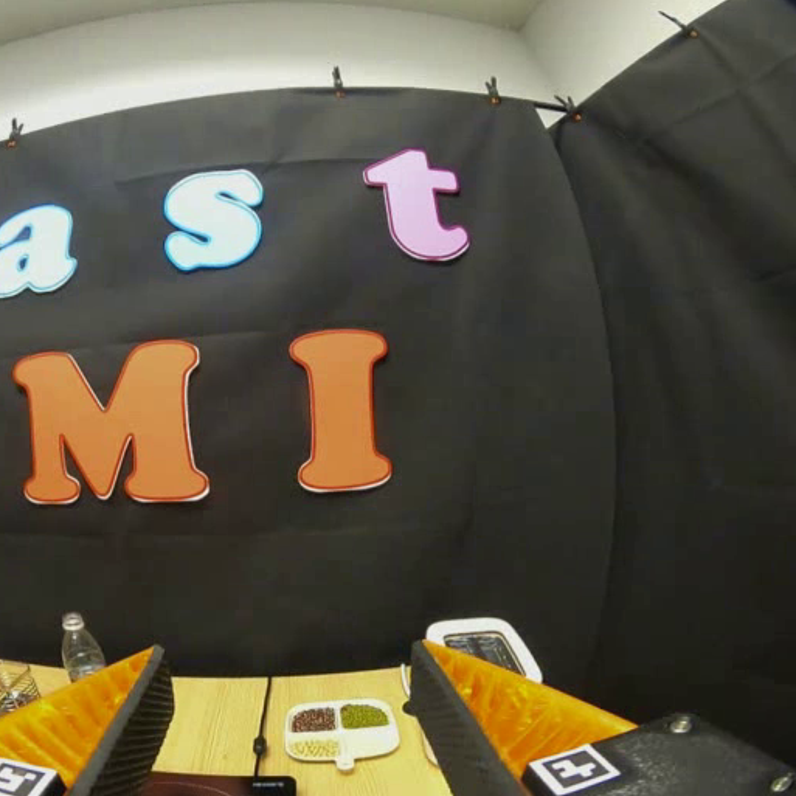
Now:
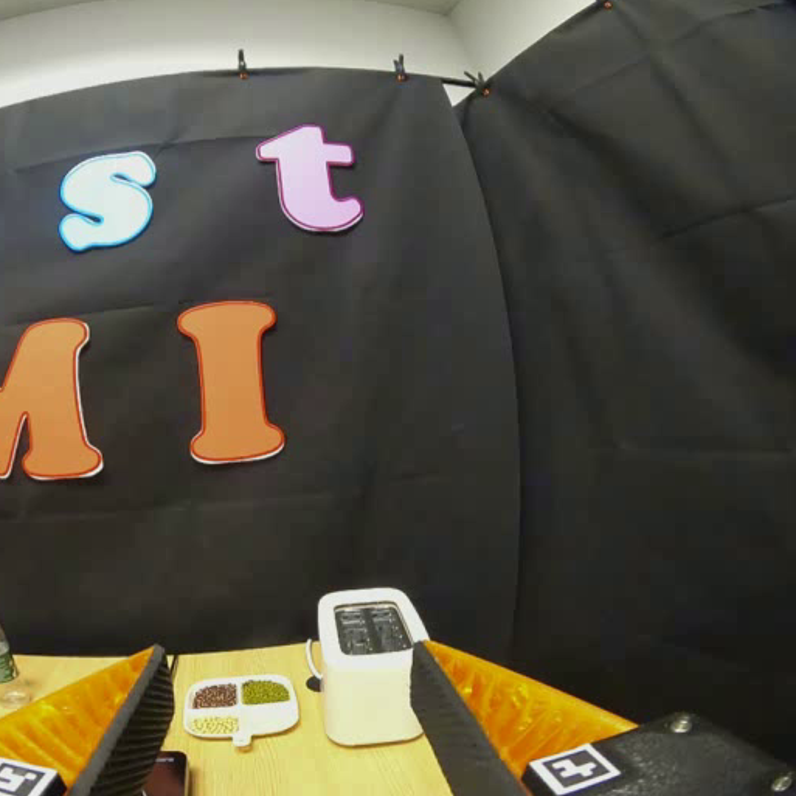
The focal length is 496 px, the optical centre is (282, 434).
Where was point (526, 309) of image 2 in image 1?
[624, 343]
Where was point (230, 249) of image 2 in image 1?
[339, 274]
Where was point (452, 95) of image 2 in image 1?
[544, 120]
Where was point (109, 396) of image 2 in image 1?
[217, 420]
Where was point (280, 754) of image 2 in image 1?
[382, 778]
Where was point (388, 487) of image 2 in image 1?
[489, 519]
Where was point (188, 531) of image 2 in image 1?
[292, 557]
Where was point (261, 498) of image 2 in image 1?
[365, 527]
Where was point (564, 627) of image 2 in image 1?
[641, 657]
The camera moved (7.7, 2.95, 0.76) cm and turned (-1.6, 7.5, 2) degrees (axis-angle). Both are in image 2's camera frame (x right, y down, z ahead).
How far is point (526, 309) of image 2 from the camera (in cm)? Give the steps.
Match in image 1: (624, 343)
Lens distortion: too large to triangulate
Depth by eye: about 82.6 cm
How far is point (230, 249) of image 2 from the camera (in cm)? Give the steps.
Match in image 1: (339, 274)
Lens distortion: too large to triangulate
Depth by eye: about 81.1 cm
